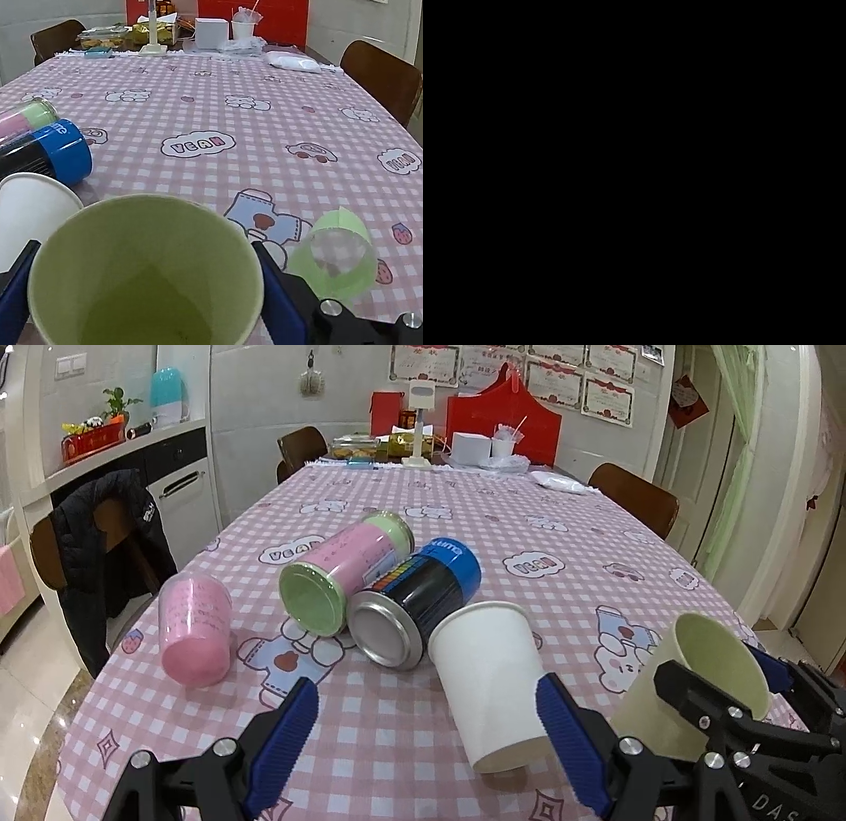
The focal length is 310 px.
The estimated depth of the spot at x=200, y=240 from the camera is 12.6 cm.
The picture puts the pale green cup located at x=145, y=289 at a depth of 14.3 cm.
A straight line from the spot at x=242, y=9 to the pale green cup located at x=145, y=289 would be 91.9 cm long.
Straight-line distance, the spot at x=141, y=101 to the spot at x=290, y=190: 30.1 cm.
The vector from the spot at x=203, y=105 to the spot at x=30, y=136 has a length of 30.4 cm.
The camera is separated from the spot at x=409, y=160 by 40.5 cm.
